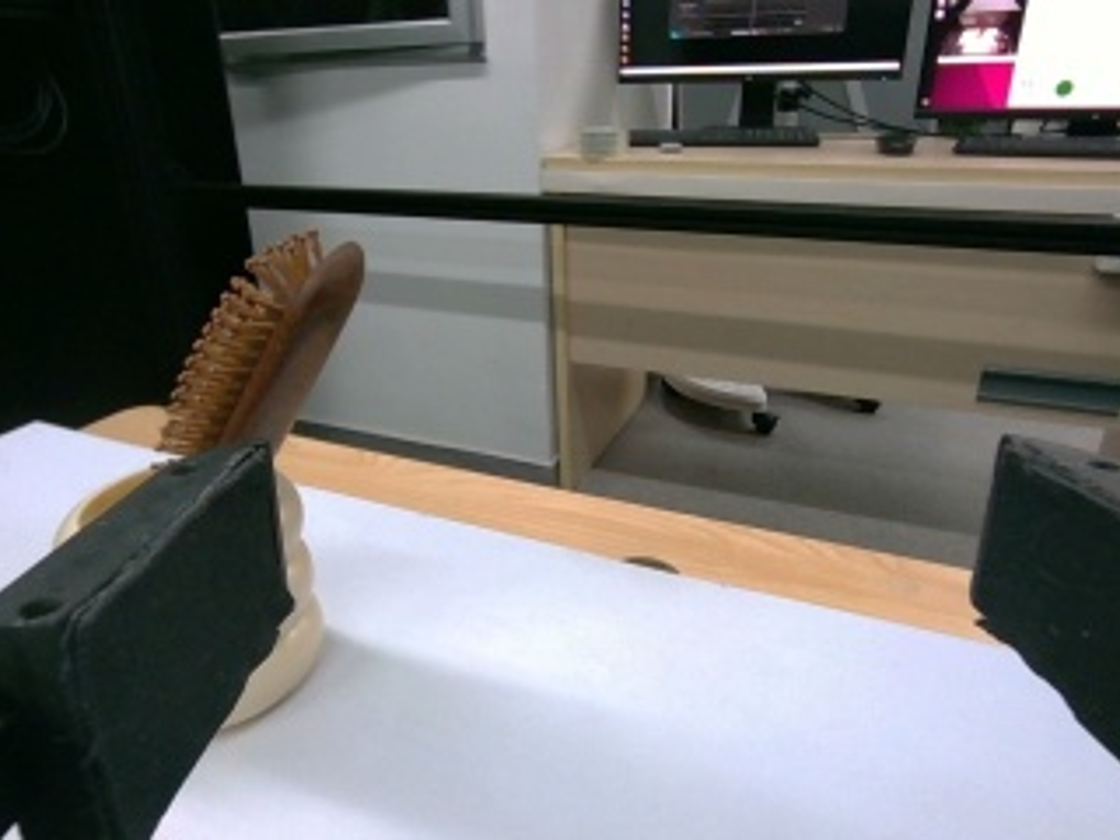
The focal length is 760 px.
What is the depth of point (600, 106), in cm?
164.7
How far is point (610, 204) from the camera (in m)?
1.111
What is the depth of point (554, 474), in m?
1.715
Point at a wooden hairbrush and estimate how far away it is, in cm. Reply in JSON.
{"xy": [260, 348], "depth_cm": 27.4}
